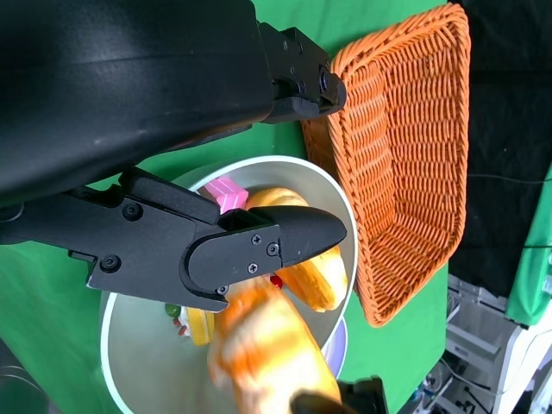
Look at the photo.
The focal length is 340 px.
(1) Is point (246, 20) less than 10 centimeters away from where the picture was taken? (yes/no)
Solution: yes
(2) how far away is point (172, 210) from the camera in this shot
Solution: 9.5 centimeters or so.
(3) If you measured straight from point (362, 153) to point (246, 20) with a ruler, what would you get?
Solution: They're about 32.4 centimeters apart.
